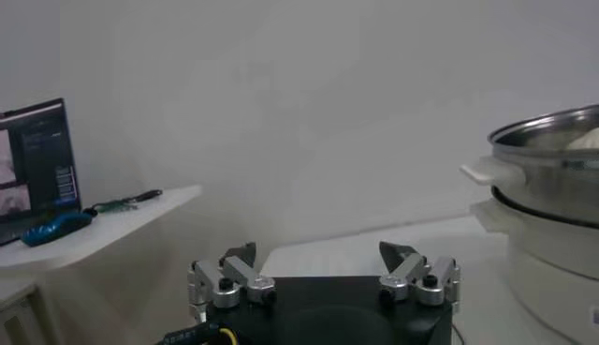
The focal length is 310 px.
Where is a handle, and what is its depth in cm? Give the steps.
Position in the image: (489, 172)
Endpoints: (460, 169), (523, 172)
Apparent size = sqrt((523 - 460)^2 + (172 - 169)^2) = 63 px
True size: about 7.2 cm
Distance from the camera = focal length * true size / apparent size = 310 * 7.2 / 63 = 35.4 cm
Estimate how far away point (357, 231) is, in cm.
74.6
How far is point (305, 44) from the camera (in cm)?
67.8
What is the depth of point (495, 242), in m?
0.559
